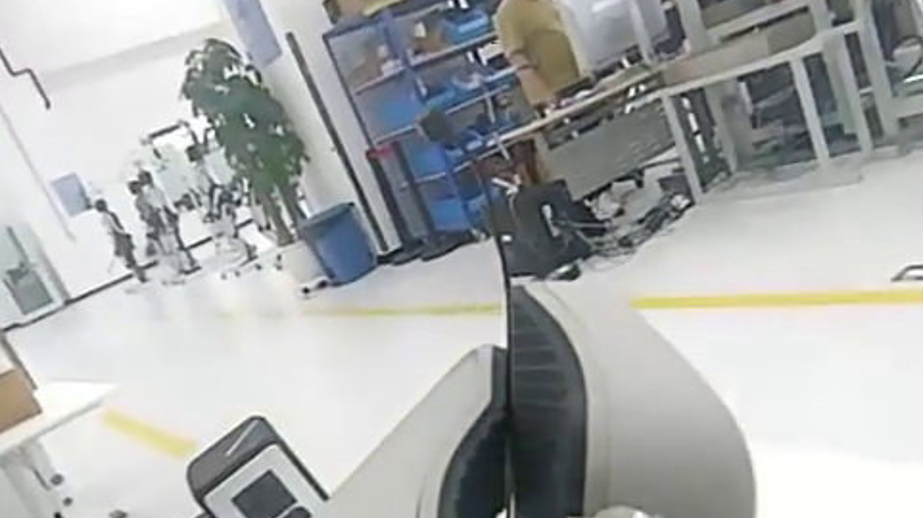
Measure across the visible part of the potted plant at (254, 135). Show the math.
Physical size ~ 130.5 cm
Edge pixels: (198, 49), (306, 214)
Size in the image = sqrt((306 - 198)**2 + (214 - 49)**2) = 197 px
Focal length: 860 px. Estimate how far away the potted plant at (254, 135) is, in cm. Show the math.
Distance from the camera = focal length * physical size / size in the image = 860 * 130.5 / 197 = 569.7 cm
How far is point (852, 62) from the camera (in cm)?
402.2
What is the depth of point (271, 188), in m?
5.85
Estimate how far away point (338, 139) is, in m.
5.39
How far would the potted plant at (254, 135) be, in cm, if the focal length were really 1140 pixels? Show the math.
Distance from the camera = focal length * physical size / size in the image = 1140 * 130.5 / 197 = 755.2 cm
